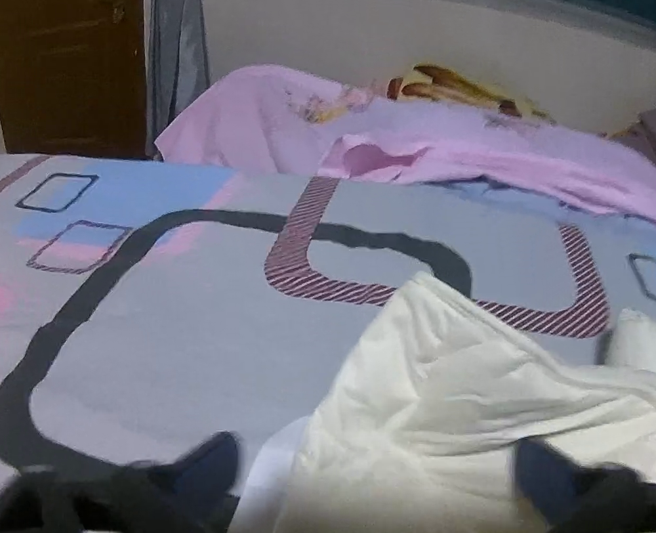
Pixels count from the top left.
In this image, the depth of the surface at (285,478) is roughly 210mm.
In the comparison between the patterned bedspread at (163,298) and the surface at (368,30), the closer to the camera is the patterned bedspread at (163,298).
The range from the camera to the surface at (109,179) is 437mm.
The surface at (267,446) appears at a camera distance of 225mm.
